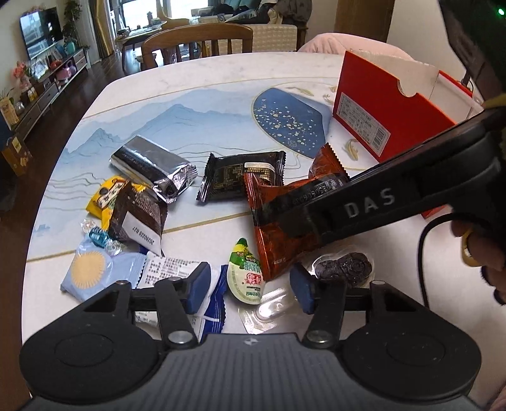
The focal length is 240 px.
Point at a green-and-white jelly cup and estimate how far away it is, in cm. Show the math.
Location: (245, 272)
Edges: (236, 242), (251, 304)
Span in pixels = √((251 - 236)² + (304 - 242)²) = 64 px
Actual span ≈ 4.7 cm
Depth = focal length · actual span / span in pixels = 240 · 4.7 / 64 = 17.6 cm
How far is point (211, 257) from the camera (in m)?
0.192
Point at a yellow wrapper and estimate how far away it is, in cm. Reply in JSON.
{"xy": [106, 193], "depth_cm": 20.3}
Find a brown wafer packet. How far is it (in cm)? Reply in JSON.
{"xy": [138, 215], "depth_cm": 17.0}
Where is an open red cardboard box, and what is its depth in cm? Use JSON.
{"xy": [379, 123], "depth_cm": 24.2}
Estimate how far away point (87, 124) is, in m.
0.327
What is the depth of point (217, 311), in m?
0.154
